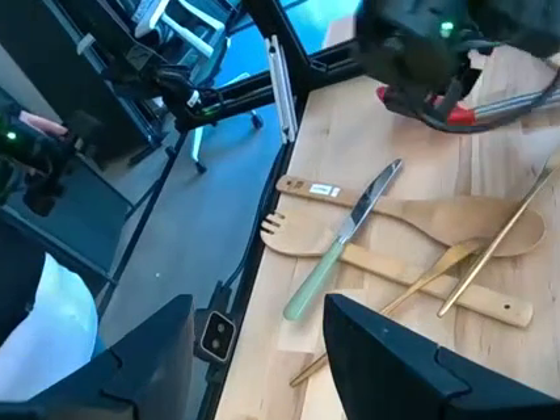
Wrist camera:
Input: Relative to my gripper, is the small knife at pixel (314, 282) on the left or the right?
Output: Right
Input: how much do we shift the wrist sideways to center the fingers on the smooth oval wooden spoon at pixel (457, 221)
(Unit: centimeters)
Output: Right by 21.0 cm
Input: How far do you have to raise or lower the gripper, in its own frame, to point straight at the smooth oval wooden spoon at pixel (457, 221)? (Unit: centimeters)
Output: Down by 7.1 cm
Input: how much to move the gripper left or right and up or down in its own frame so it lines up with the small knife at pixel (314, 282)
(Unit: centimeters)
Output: Right by 8.2 cm; down by 14.2 cm
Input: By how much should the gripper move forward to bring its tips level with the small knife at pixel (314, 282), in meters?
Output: 0.297 m
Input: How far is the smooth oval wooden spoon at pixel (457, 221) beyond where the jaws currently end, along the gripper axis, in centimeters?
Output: 28.3 cm
